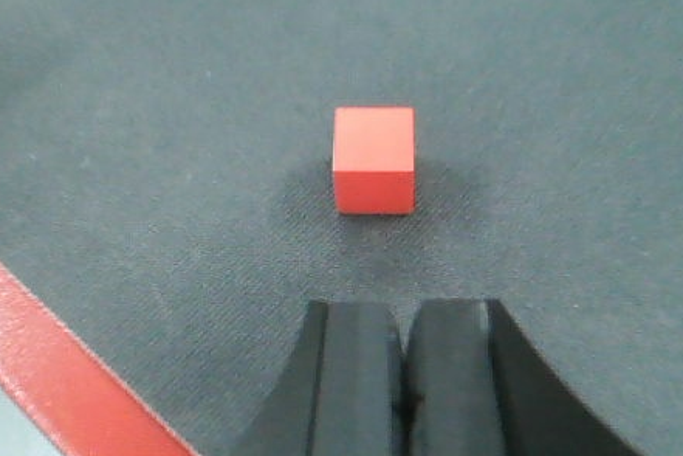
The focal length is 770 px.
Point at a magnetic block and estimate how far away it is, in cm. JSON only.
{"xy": [374, 157], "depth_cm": 32.6}
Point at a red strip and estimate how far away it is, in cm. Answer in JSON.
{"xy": [42, 357], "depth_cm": 30.7}
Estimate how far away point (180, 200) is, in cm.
35.2
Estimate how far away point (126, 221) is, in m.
0.346
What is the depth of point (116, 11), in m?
0.428
